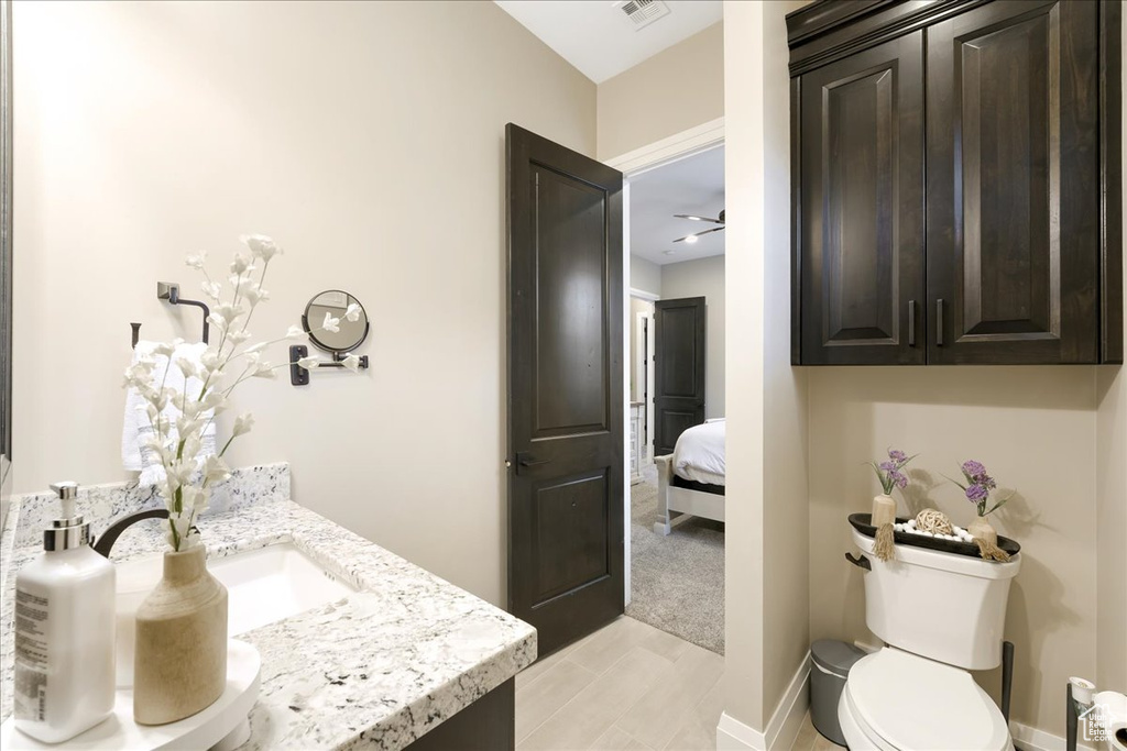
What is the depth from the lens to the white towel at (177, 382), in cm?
120.8
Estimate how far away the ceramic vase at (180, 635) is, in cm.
48.3
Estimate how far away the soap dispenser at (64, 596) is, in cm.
44.1
